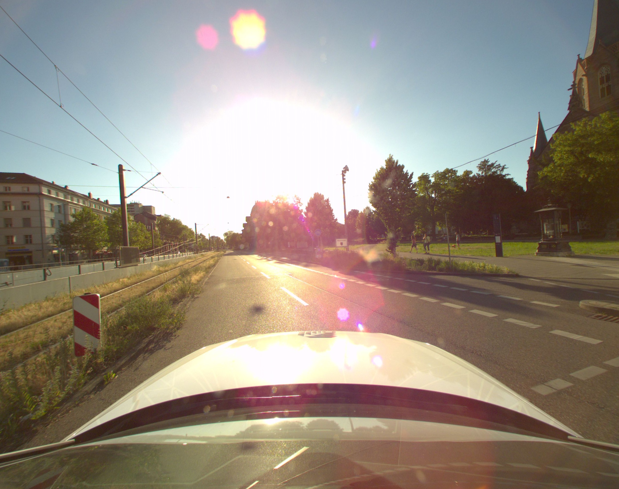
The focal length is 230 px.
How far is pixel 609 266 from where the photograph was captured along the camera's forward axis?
10.2 metres

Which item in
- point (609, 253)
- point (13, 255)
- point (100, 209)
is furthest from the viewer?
point (100, 209)

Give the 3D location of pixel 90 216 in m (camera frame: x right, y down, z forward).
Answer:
(-48.95, -5.74, 50.73)

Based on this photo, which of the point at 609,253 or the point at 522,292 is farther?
the point at 609,253

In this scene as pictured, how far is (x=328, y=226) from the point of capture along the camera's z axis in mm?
28085

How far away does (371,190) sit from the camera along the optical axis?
1634 centimetres

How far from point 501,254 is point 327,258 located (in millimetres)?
11646

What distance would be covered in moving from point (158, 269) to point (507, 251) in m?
27.0

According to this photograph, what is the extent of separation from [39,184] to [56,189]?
383 centimetres

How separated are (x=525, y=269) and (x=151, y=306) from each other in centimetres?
1423

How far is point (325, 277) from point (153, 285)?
787 centimetres

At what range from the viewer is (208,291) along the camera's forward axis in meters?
8.60

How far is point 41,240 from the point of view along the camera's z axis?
47.8 metres

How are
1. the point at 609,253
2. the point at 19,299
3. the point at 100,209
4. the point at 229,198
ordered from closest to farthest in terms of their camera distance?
the point at 19,299, the point at 609,253, the point at 229,198, the point at 100,209

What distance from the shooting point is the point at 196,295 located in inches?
311

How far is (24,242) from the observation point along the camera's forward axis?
47.0 meters

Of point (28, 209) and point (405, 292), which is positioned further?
point (28, 209)

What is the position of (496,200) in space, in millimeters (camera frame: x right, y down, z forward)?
(32916, -7540, 41689)

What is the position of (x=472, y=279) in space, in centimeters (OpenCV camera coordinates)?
(618, 142, 902)

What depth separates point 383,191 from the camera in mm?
16057

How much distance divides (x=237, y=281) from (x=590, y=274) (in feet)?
47.7

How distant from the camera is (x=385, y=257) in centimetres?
1585

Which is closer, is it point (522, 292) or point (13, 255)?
point (522, 292)
